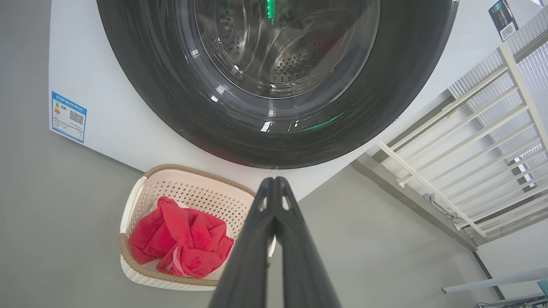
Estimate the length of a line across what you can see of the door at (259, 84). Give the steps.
Real span ≈ 46.9 cm
Edge pixels: (132, 84), (424, 84)
Span in the image = 424 - 132 = 292 px
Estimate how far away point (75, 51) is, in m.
0.325
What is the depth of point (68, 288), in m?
0.319
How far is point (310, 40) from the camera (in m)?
0.360
